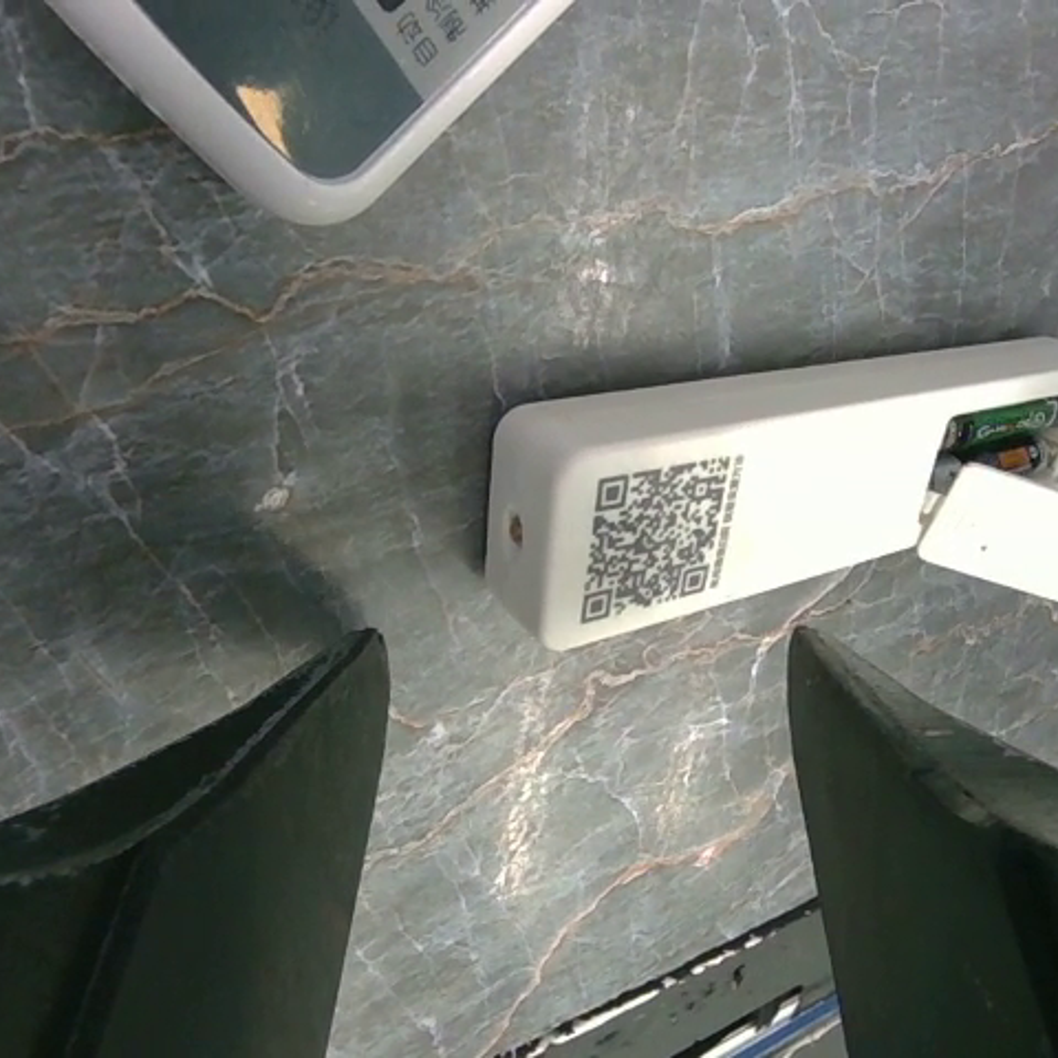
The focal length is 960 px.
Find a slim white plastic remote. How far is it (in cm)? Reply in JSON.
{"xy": [688, 494], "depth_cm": 14.9}
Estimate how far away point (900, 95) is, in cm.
16.5
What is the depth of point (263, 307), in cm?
12.1
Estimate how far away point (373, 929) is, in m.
0.187
